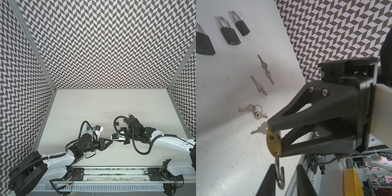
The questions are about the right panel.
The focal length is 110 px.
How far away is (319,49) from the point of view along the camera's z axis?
66.4 centimetres

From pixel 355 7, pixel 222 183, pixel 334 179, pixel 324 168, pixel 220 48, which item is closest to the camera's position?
pixel 222 183

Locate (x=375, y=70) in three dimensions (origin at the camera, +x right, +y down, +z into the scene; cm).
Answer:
(6.9, -2.2, 10.3)

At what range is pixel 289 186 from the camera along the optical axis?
0.232 metres

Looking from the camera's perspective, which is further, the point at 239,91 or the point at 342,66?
the point at 239,91

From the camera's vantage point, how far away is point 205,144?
0.127 m

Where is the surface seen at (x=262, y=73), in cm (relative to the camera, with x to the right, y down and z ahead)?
(-8.5, -6.0, 29.7)

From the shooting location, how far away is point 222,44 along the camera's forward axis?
21.1 centimetres

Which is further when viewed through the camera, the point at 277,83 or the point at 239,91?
the point at 277,83

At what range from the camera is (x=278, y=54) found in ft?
1.441

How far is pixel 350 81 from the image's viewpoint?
4.08 inches

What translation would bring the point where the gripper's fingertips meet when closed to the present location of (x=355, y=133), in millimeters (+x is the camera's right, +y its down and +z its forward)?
(68, -26, 21)

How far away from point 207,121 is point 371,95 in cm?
19.5

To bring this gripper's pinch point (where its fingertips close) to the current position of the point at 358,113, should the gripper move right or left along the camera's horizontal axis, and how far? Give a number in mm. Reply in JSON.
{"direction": "right", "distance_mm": 65}

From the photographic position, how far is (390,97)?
0.094 metres

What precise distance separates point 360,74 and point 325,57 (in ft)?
1.961

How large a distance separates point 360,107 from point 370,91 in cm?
1.7

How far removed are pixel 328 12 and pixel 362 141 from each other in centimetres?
67.6

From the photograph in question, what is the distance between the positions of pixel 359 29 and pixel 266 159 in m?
0.680

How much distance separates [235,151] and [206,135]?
0.047 m

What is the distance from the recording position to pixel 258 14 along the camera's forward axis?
397 millimetres

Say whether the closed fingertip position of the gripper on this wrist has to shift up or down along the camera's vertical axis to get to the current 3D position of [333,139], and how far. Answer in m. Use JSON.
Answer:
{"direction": "up", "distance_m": 0.022}

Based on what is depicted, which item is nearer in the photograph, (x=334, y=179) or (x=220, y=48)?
(x=220, y=48)

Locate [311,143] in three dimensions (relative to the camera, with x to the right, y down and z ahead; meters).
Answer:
(0.017, 0.041, 0.103)

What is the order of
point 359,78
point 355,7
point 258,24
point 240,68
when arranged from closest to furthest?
1. point 359,78
2. point 240,68
3. point 258,24
4. point 355,7

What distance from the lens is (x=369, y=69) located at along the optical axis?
0.343ft

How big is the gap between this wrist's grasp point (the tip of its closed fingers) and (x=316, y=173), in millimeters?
327
